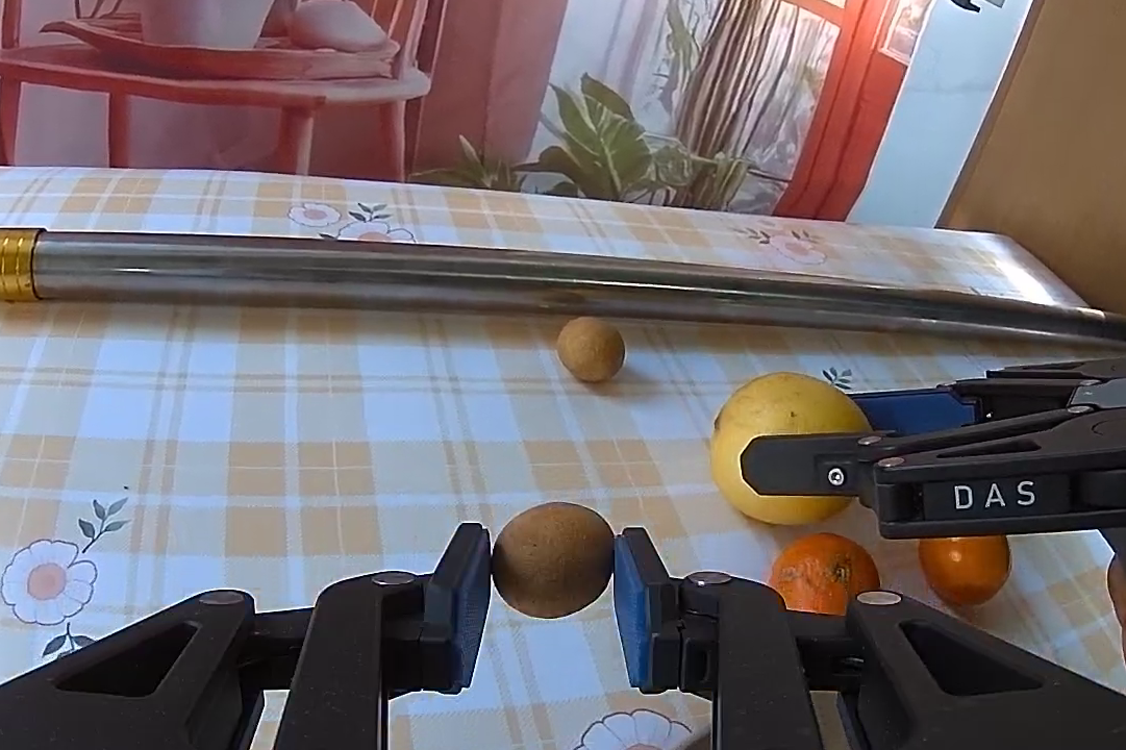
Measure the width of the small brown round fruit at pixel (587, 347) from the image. Looks like 0.028 meters.
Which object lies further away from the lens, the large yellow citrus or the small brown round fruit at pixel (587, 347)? The small brown round fruit, it's more distant.
